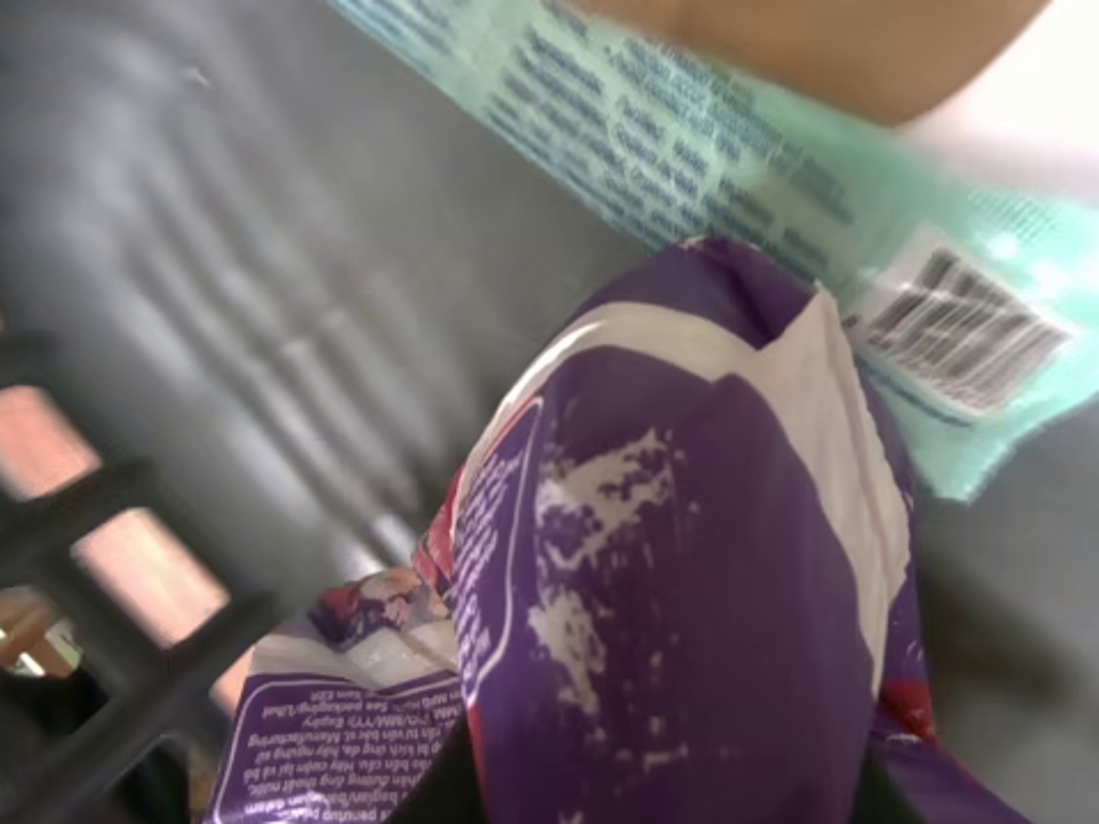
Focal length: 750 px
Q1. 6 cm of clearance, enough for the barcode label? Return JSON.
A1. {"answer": true}

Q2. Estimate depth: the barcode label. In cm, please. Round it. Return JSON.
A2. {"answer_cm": 11}

